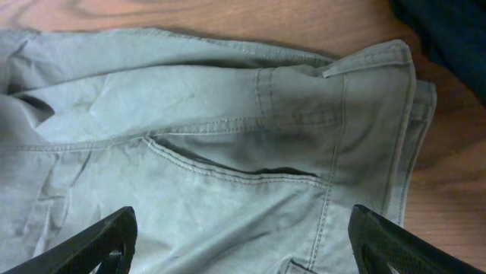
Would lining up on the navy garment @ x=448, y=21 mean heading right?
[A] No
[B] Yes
B
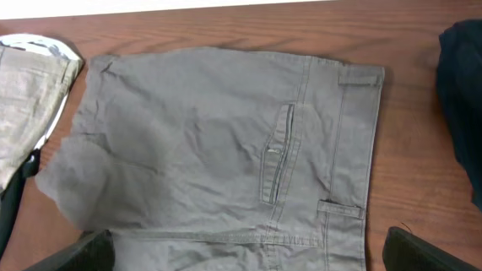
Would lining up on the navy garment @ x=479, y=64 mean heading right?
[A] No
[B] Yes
B
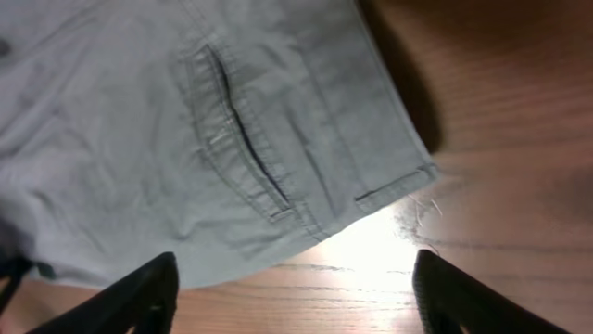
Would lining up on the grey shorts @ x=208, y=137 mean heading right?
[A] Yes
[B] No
B
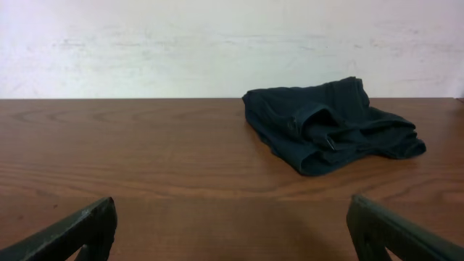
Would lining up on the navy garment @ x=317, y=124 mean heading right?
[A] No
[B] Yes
B
